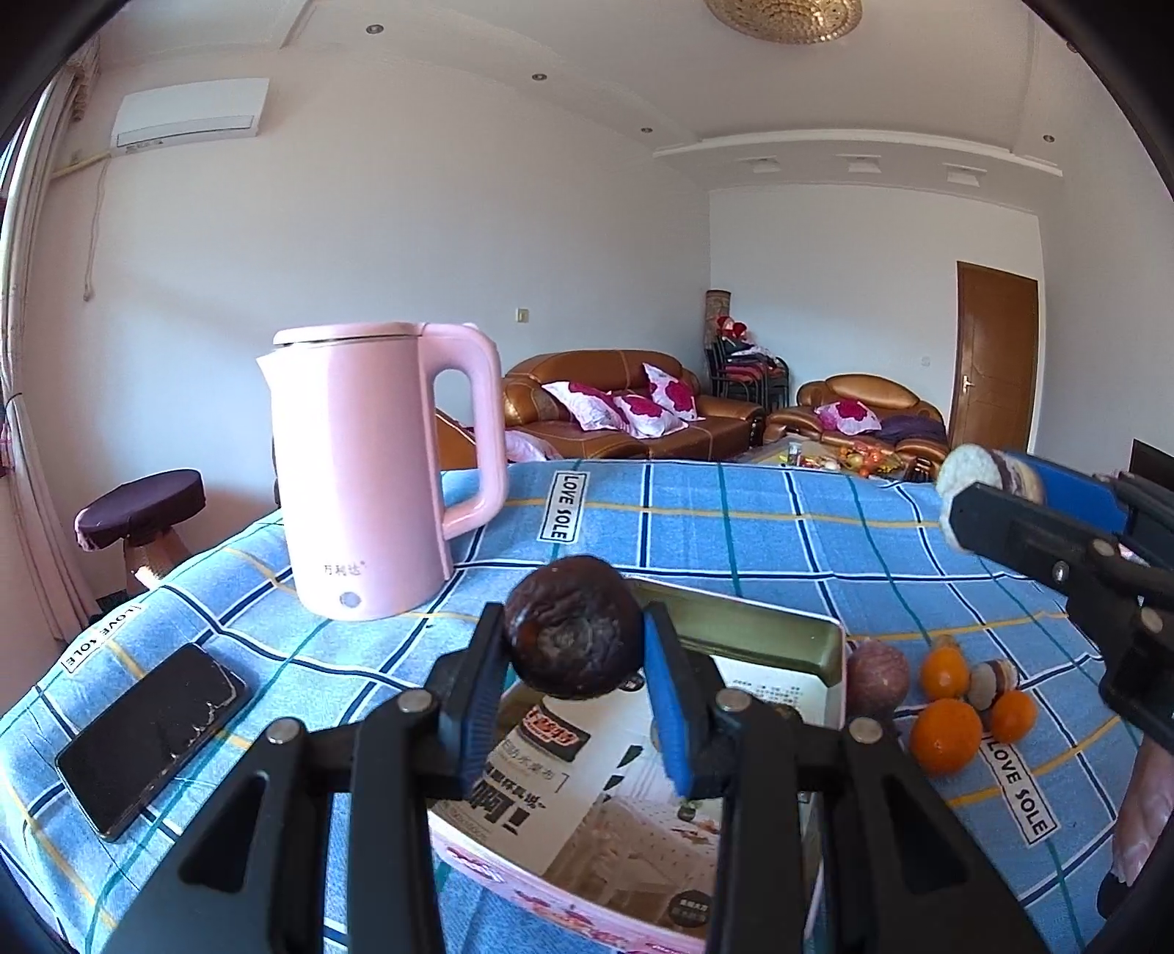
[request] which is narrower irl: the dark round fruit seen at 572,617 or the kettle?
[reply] The dark round fruit.
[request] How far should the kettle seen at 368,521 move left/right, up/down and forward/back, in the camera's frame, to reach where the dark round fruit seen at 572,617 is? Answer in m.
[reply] Right: 0.14 m, down: 0.01 m, back: 0.19 m.
